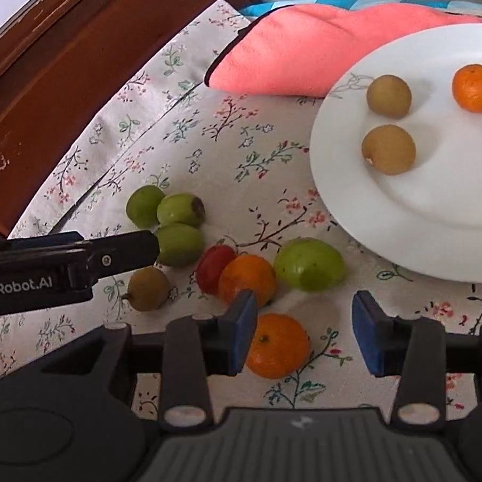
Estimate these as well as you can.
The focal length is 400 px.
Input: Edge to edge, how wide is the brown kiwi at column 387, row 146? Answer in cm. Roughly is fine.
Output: 3cm
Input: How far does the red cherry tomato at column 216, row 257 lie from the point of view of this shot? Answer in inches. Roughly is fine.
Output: 9in
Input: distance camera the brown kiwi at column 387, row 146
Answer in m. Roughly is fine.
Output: 0.21m
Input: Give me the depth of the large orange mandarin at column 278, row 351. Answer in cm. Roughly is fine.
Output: 17cm
